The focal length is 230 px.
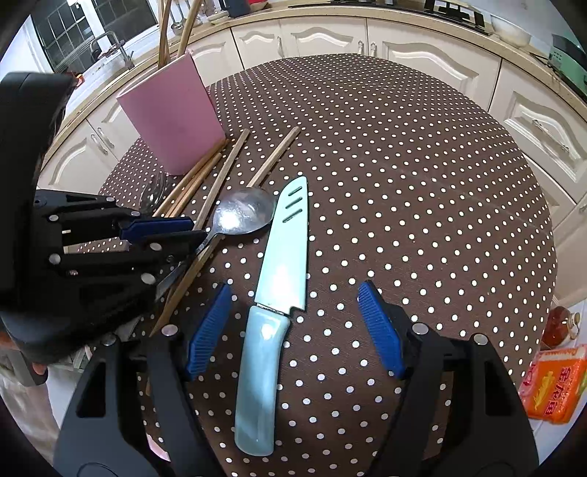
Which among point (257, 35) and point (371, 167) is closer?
point (371, 167)

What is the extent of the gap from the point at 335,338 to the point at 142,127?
0.736 feet

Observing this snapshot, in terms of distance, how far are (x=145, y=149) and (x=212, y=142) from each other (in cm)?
15.2

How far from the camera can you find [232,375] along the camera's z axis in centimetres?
10.6

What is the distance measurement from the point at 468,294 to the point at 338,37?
80.6 cm

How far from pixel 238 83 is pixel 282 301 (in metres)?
0.350

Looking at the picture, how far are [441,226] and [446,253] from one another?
0.020 m

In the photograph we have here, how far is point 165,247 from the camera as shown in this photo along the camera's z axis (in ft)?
0.430

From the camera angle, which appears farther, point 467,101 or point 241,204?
point 467,101

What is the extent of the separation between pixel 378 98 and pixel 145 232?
26.6 centimetres

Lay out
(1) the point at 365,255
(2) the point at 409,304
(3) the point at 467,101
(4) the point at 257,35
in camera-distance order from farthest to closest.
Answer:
(4) the point at 257,35 → (3) the point at 467,101 → (1) the point at 365,255 → (2) the point at 409,304

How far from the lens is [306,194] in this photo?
0.159 meters

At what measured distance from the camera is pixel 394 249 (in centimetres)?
13.0

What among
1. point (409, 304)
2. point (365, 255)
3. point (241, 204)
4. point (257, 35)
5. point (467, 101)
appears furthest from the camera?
point (257, 35)

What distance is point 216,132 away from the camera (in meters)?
0.206

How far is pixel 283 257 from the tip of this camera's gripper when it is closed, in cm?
2.1

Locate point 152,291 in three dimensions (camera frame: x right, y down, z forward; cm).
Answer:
(-7.6, 3.5, 9.9)

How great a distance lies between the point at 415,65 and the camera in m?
0.451

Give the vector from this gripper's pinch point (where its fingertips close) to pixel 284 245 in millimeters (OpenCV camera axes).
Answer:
(-8, -25, 11)

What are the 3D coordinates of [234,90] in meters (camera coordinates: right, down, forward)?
(-0.095, -0.214, 0.300)

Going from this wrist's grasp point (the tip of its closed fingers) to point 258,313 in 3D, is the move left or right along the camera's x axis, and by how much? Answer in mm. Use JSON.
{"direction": "left", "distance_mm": 22}

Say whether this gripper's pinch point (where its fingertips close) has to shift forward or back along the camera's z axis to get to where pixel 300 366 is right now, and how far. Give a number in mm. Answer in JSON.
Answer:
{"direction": "back", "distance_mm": 24}

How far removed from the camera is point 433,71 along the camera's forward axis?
0.423 metres

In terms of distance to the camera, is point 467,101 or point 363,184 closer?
point 363,184

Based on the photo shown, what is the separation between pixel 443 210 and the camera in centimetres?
13.6

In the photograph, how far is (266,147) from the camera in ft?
0.662

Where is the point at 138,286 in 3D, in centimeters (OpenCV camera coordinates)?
(-7.9, 3.0, 9.2)
